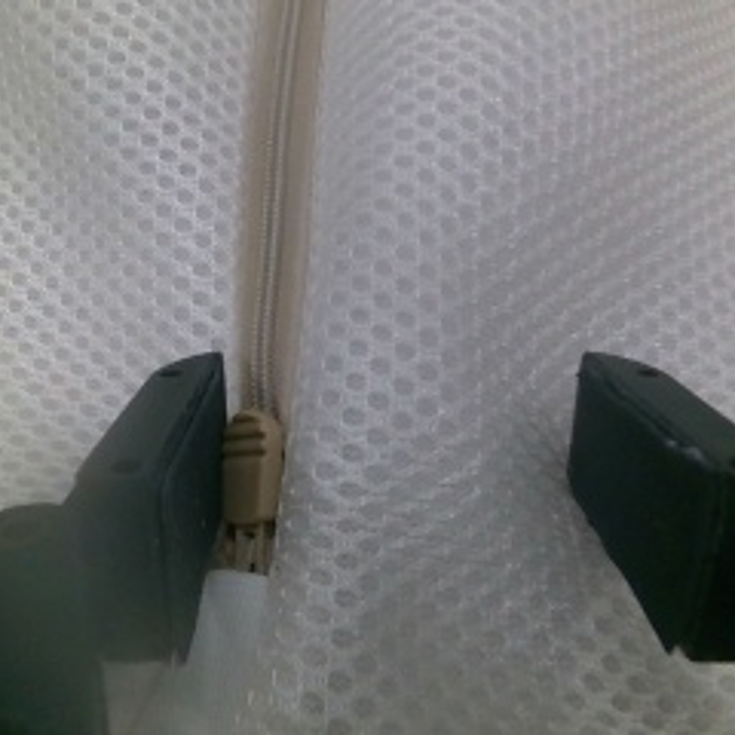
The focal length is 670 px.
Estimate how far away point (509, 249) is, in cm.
11.9
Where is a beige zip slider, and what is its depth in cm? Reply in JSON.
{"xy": [255, 436], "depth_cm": 9.6}
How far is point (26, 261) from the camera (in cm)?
13.2
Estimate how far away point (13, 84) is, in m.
0.14
